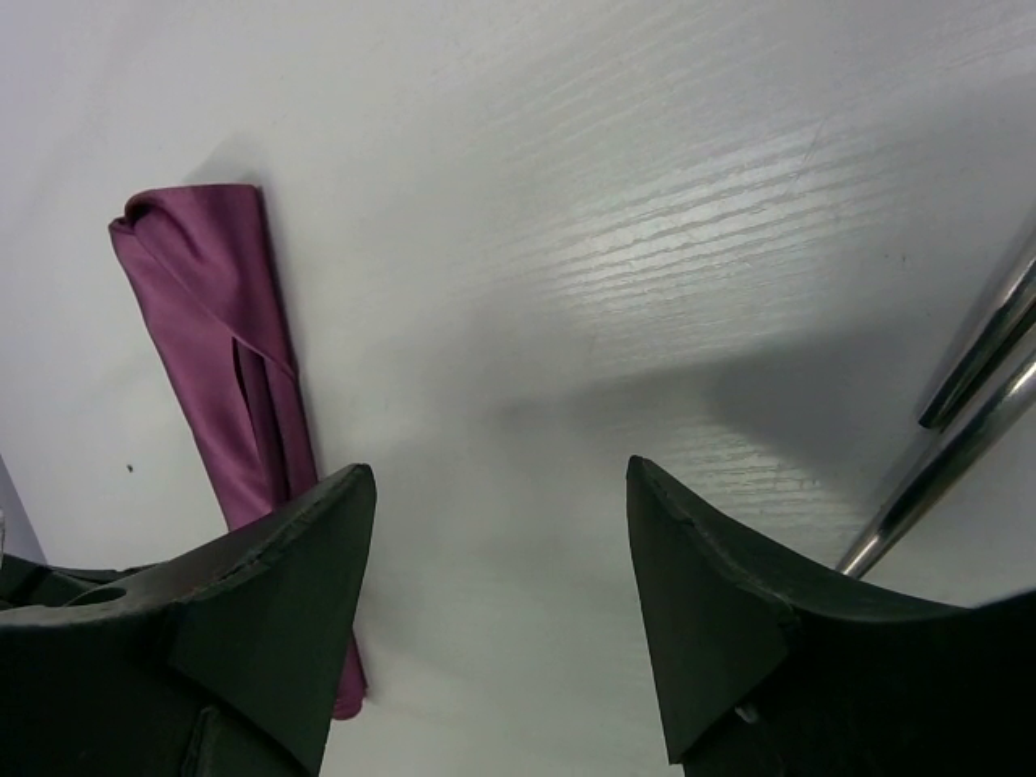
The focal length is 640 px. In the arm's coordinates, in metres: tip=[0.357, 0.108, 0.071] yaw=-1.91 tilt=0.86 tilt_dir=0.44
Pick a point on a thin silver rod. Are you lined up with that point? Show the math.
Thin silver rod: at (1006, 397)
Where the gripper would land if lowered vertically: (607, 421)
Gap right in the picture: about 0.090 m
Gap up in the picture: about 0.025 m
Picture right, in the arm's axes = (cos(yaw), sin(yaw)) = (cos(-1.91), sin(-1.91)) = (-0.333, -0.943)
Picture up, in the arm's axes = (-sin(yaw), cos(yaw)) = (0.943, -0.333)
Move = gap right * picture right + gap up * picture up = 0.090 * (-0.333, -0.943) + 0.025 * (0.943, -0.333) = (-0.006, -0.093) m
Goal = tip + move = (0.357, 0.108) + (-0.006, -0.093) = (0.351, 0.015) m
Distance to move = sqrt((-0.006)^2 + (-0.093)^2) = 0.093 m
Lined up (within 0.02 m)? 0.093 >= 0.02, so no
